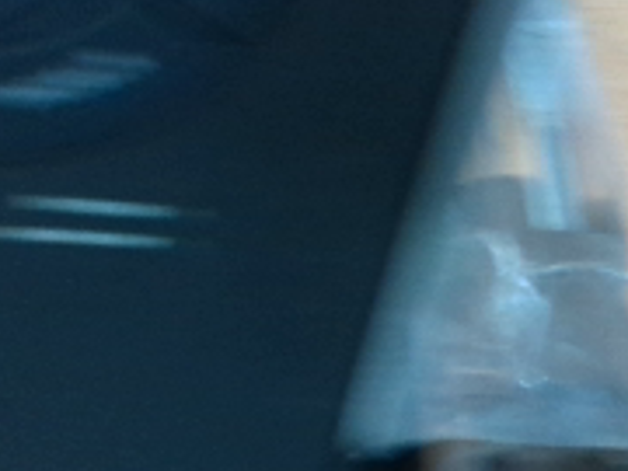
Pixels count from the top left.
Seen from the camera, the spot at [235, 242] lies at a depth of 12.7 cm.
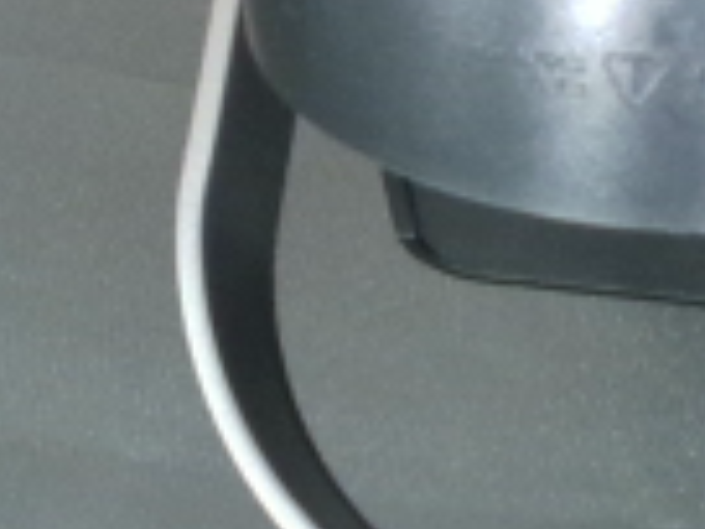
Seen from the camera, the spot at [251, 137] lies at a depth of 21.3 cm.
